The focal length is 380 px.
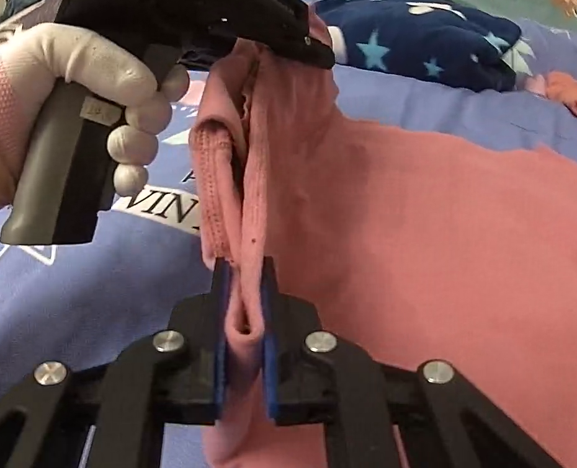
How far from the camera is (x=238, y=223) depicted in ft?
0.42

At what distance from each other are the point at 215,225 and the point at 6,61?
115 millimetres

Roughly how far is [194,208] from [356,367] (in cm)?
21.5

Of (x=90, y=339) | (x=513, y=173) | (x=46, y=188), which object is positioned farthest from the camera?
(x=513, y=173)

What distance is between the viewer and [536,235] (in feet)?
0.75

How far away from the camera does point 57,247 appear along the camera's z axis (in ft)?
0.82

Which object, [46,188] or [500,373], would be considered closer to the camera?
[46,188]

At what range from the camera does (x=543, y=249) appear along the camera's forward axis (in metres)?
0.22

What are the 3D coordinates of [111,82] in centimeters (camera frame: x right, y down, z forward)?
(-7.3, -6.2, 13.6)

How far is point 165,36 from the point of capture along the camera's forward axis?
14.9 centimetres

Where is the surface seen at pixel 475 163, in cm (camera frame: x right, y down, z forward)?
(15.5, -5.1, 28.2)

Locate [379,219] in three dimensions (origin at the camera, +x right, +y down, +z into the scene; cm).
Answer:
(5.9, -0.8, 24.2)

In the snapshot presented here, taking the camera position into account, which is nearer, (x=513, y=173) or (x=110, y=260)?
(x=110, y=260)

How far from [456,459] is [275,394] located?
0.123 ft

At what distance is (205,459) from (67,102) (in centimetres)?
17.0

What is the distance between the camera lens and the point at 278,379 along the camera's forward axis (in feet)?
0.25

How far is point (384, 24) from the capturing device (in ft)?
1.41

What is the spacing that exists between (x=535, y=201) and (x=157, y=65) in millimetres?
275

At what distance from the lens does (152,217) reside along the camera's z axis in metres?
0.27

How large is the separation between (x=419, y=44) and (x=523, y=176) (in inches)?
8.83

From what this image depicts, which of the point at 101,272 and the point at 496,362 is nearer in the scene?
the point at 496,362

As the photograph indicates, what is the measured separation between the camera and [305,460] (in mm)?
139

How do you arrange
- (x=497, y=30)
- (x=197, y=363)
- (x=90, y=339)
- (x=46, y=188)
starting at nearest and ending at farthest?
1. (x=197, y=363)
2. (x=46, y=188)
3. (x=90, y=339)
4. (x=497, y=30)
